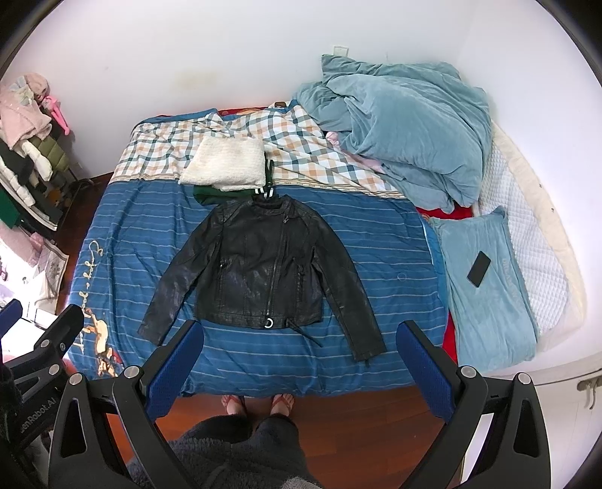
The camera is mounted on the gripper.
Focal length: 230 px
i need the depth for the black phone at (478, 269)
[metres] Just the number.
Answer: 0.735
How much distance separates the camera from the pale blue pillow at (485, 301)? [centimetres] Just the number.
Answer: 68.9
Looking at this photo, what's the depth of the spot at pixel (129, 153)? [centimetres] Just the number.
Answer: 97.6
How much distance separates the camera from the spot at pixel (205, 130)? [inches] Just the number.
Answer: 41.7
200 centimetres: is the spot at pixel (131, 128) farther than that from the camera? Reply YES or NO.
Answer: NO
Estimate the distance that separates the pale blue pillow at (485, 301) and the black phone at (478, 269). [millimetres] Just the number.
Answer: 130
